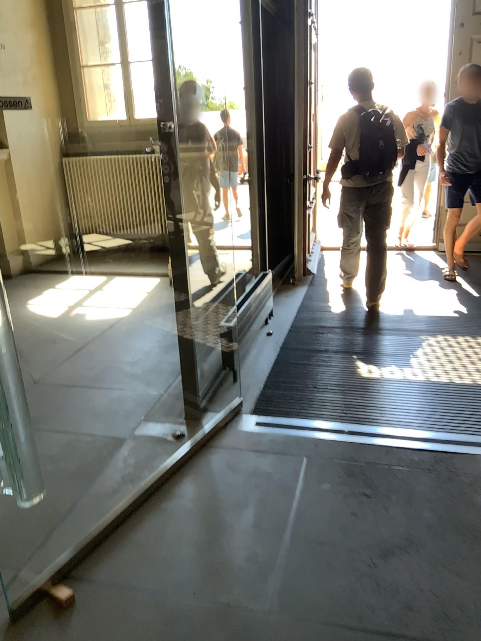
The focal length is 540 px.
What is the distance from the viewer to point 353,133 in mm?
3977

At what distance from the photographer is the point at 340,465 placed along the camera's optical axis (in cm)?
236

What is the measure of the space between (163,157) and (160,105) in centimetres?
22

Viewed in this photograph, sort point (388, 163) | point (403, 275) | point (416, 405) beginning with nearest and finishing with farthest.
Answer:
point (416, 405)
point (388, 163)
point (403, 275)

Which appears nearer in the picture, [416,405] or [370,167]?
[416,405]

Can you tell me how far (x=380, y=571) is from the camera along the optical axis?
1.79 m

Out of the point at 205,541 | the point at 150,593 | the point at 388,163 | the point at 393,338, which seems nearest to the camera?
the point at 150,593

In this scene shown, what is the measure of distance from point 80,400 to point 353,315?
2.13 metres

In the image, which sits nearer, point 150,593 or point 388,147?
point 150,593

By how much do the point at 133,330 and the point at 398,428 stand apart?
7.13 ft

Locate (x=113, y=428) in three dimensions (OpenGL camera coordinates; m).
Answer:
(-0.65, -0.59, -2.77)

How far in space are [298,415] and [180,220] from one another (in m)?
1.17

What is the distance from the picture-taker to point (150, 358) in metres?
3.61

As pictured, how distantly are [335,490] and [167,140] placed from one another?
163 cm

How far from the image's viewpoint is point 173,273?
254 centimetres

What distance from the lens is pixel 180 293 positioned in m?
2.57

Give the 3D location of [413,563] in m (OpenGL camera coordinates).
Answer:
(0.59, -0.85, -1.82)

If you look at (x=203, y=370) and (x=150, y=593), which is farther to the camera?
(x=203, y=370)

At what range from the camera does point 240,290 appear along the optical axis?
348 cm

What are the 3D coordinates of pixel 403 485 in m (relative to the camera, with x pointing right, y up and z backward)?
(0.67, -0.71, -2.21)

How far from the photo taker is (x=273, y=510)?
82.7 inches

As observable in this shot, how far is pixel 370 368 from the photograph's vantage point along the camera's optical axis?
329 cm

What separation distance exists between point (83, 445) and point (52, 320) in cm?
188
